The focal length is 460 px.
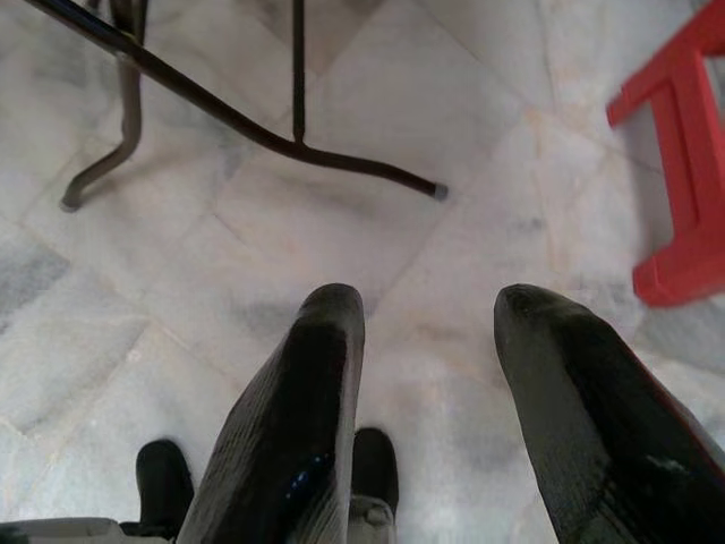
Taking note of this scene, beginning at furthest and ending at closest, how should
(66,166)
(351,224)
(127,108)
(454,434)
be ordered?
1. (66,166)
2. (351,224)
3. (454,434)
4. (127,108)

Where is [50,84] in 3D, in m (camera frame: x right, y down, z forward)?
(-0.606, -0.356, 0.879)

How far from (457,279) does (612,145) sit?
338 millimetres

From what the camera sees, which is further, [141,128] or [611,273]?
[611,273]

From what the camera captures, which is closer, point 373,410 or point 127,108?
point 127,108

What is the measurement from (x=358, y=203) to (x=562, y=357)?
2.233ft

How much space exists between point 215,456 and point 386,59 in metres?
0.88

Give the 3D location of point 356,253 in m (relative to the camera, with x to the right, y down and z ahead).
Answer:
(-0.011, -0.023, 0.714)

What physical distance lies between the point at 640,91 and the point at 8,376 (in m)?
1.05

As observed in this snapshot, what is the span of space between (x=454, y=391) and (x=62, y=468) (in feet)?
1.92

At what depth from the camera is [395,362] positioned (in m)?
0.67

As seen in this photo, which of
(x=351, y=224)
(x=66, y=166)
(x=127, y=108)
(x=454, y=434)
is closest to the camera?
(x=127, y=108)

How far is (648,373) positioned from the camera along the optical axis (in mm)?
65

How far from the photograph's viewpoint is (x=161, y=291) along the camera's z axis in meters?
0.72

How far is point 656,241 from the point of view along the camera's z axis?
0.69m

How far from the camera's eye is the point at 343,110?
80.4 centimetres

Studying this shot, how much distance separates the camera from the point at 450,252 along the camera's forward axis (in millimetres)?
704

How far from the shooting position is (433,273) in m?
0.70

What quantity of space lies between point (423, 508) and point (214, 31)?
2.949 feet

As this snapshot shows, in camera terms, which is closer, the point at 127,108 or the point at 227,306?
the point at 127,108

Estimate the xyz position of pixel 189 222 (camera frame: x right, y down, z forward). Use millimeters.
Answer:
(-286, -75, 752)

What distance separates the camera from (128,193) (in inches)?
30.78

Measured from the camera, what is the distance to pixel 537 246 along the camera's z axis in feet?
2.28
